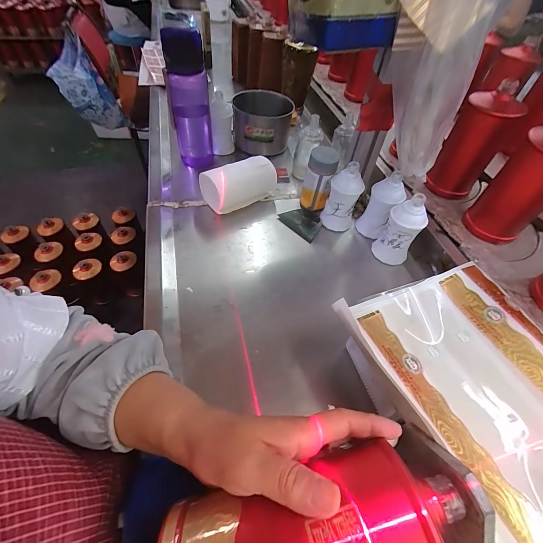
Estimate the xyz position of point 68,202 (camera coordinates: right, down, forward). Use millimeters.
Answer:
(-1008, -343, 1412)

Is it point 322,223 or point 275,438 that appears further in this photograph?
point 322,223

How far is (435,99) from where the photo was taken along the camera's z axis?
0.333 metres

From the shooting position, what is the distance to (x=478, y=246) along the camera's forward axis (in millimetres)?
490

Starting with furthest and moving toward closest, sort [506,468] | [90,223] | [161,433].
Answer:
[90,223]
[506,468]
[161,433]

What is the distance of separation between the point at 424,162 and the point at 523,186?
19.9 centimetres

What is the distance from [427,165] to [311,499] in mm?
375

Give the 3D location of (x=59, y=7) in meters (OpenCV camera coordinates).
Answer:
(-1.393, -1.739, 1.874)

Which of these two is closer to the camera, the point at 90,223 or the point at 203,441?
the point at 203,441

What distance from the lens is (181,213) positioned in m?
0.522

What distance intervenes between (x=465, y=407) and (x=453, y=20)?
0.402 metres

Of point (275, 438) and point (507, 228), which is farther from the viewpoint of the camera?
point (507, 228)

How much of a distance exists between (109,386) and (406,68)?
47.8 cm

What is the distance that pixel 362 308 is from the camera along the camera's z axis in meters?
0.344

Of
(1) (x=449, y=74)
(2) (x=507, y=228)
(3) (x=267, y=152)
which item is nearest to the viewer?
(1) (x=449, y=74)

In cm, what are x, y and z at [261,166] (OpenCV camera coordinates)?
(-1.8, -19.1, 51.8)

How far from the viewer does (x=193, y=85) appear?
513mm

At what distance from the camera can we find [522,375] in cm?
32.3

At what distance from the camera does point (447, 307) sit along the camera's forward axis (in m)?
0.366

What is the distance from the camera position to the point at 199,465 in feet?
0.628

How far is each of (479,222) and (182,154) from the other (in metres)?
0.593

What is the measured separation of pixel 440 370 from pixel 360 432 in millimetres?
169

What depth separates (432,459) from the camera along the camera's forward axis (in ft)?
0.702
